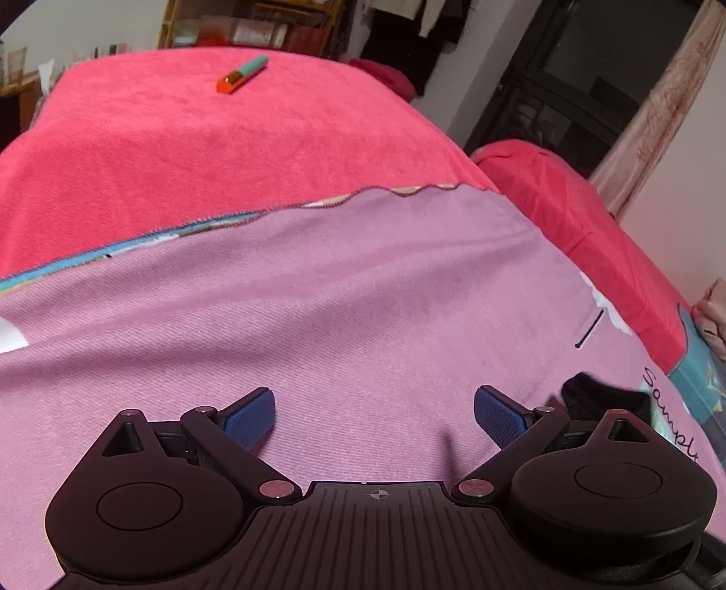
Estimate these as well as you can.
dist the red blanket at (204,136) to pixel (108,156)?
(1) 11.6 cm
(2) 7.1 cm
2

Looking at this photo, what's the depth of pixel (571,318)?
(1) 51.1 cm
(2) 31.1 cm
2

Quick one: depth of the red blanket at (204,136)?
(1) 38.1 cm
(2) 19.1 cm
2

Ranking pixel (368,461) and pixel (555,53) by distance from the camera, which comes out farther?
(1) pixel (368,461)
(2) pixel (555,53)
2

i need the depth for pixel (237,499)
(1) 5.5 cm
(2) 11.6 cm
1

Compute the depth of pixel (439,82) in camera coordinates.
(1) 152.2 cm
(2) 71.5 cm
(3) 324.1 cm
1

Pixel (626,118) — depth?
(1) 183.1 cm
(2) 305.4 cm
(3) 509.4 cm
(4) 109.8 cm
4

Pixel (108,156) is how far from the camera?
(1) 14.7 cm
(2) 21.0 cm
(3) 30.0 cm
1

